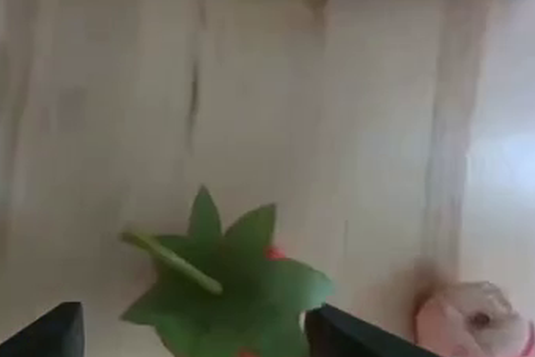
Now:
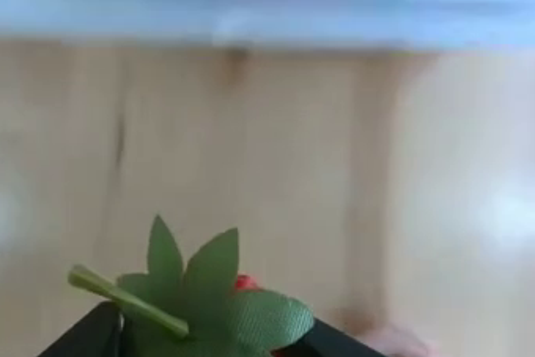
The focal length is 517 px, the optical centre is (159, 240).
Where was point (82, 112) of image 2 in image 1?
[152, 61]
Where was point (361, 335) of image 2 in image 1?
[431, 292]
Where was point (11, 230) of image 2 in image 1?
[79, 193]
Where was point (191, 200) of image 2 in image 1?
[266, 156]
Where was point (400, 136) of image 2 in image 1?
[483, 82]
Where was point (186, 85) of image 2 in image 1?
[263, 29]
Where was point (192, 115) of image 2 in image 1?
[269, 63]
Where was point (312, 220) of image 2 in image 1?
[388, 175]
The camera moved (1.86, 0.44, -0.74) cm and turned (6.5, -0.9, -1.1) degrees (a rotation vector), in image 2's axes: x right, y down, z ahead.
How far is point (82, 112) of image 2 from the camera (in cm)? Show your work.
Match in image 1: (152, 61)
Lens distortion: small
Without the rotation = (152, 61) rotated by (-6.5, 0.9, 1.1) degrees = (163, 124)
Disparity in x = 163 - 82 = 81 px
Pixels from centre = 163 - 159 = 4 px
Depth = (focal length · move right - pixels from centre · move ahead) / disparity = (517 · 1.86 - 4 · (-0.74)) / 81 = (961.62 - (-2.96)) / 81 = 964.58 / 81 = 11.9 cm
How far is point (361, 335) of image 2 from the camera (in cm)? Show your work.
Match in image 1: (431, 292)
Lens distortion: small
Without the rotation = (431, 292) rotated by (-6.5, 0.9, 1.1) degrees = (445, 358)
Disparity in x = 445 - 361 = 84 px
Pixels from centre = 445 - 159 = 286 px
Depth = (focal length · move right - pixels from centre · move ahead) / disparity = (517 · 1.86 - 286 · (-0.74)) / 84 = (961.62 - (-211.64)) / 84 = 1173.26 / 84 = 14.0 cm
